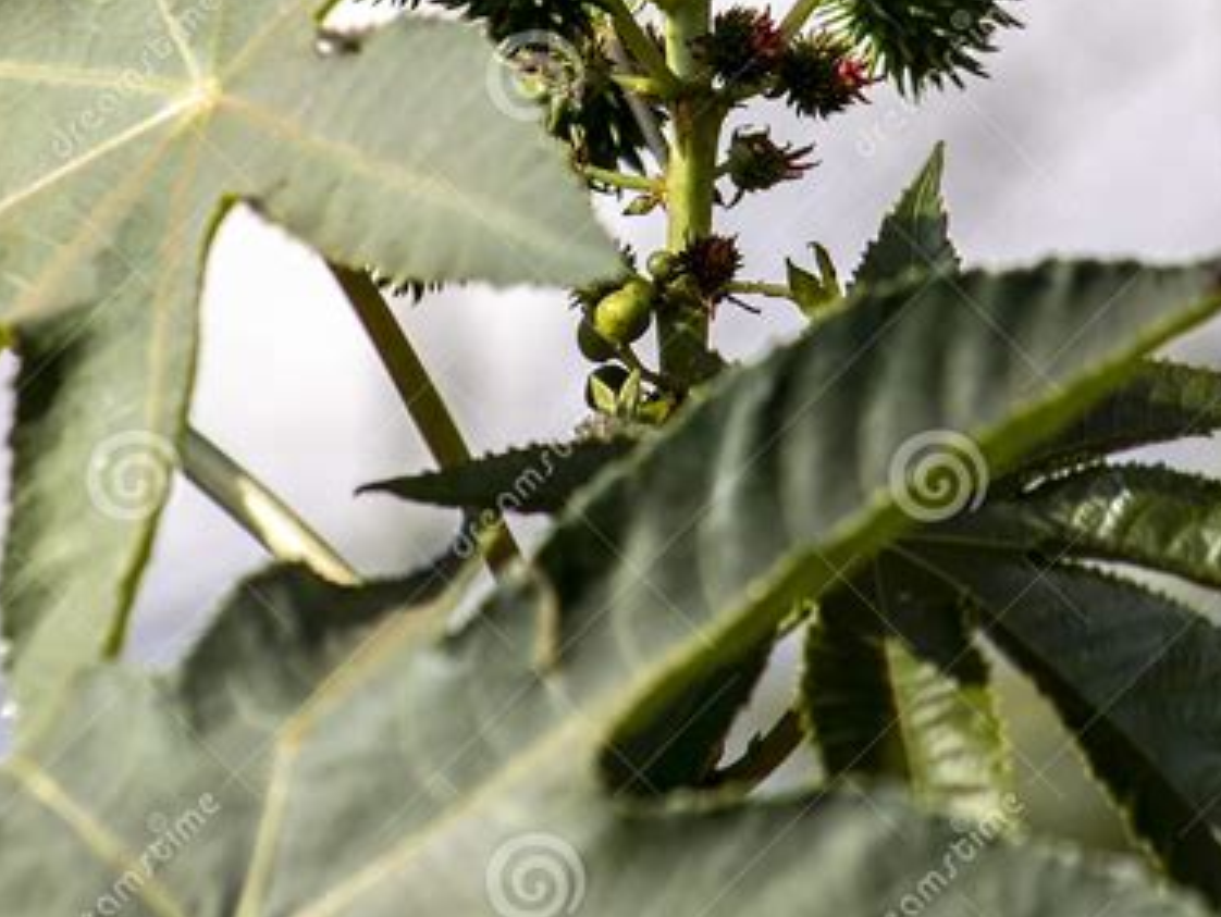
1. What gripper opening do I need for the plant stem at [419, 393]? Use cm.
roughly 0.4 centimetres
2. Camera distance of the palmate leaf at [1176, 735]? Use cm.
Depth: 46.5 centimetres.
